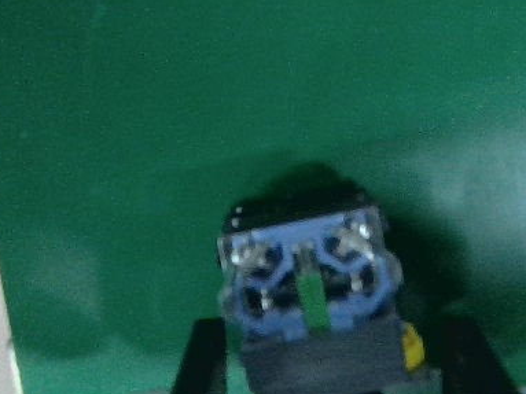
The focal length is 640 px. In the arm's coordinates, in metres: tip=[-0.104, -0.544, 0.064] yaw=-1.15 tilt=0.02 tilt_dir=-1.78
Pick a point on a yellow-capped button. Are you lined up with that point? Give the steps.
Yellow-capped button: at (306, 273)
Spot straight below the gripper: (339, 347)
Gap right in the picture ≈ -0.009 m
Gap up in the picture ≈ 0.029 m
Picture right, in the arm's axes = (cos(yaw), sin(yaw)) = (cos(-1.15), sin(-1.15)) = (0.408, -0.913)
Picture up, in the arm's axes = (-sin(yaw), cos(yaw)) = (0.913, 0.408)
Move = gap right · picture right + gap up · picture up = -0.009 · (0.408, -0.913) + 0.029 · (0.913, 0.408) = (0.023, 0.020) m
New position = tip + move = (-0.104, -0.544) + (0.023, 0.020) = (-0.081, -0.524) m
Length of the move = √(0.023² + 0.020²) = 0.030 m
Lined up (within 0.02 m)? 0.030 ≥ 0.02, so no
